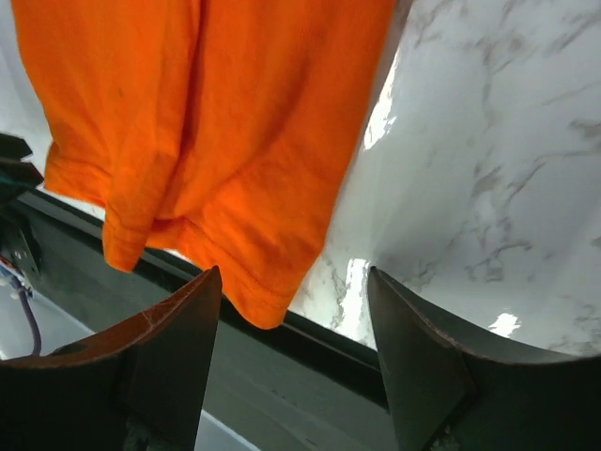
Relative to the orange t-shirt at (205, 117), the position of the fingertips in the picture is lower.
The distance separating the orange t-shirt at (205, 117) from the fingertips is 7.5 cm.
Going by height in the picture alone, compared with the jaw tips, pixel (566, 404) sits lower.
